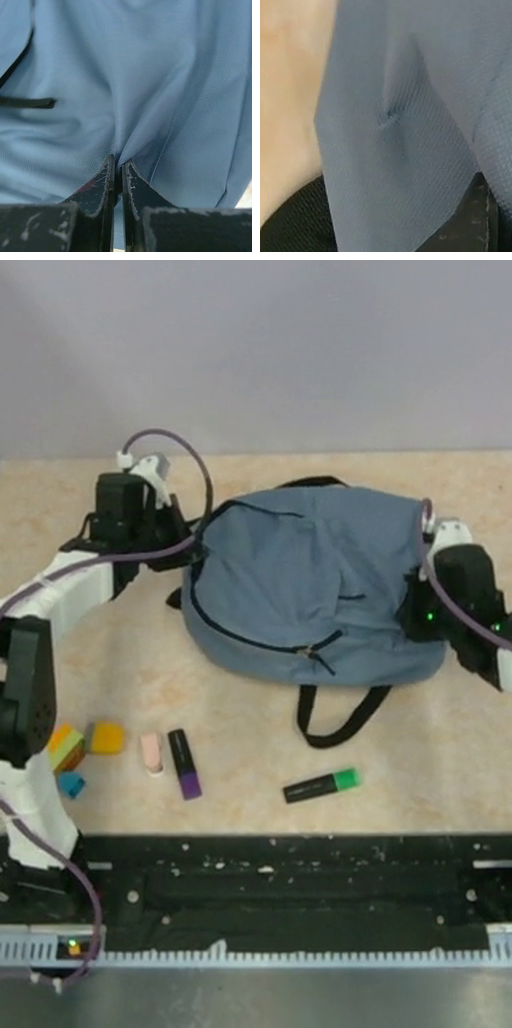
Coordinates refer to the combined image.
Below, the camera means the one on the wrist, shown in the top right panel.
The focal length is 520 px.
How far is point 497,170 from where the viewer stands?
123mm

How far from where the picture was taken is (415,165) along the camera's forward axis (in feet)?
0.590

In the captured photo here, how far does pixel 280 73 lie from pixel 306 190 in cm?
5.0

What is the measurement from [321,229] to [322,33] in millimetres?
82

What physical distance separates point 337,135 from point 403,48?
0.150ft

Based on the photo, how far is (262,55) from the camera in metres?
0.226

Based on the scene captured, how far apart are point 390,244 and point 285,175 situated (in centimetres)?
6.8

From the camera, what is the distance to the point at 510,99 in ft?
0.440

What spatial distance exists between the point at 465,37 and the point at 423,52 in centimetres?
1.8

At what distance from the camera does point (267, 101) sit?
227mm

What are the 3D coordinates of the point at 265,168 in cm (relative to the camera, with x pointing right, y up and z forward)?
(-4.7, -1.7, 22.7)

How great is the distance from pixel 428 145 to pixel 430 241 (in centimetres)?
8.3

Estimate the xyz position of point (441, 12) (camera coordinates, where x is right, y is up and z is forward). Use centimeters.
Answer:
(2.0, 4.0, 18.1)

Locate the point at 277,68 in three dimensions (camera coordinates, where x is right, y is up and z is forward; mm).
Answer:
(-43, 24, 227)

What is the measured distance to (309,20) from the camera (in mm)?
230

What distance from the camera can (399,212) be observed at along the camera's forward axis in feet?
0.591

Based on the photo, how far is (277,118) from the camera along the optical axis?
228 mm

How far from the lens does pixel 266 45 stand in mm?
226
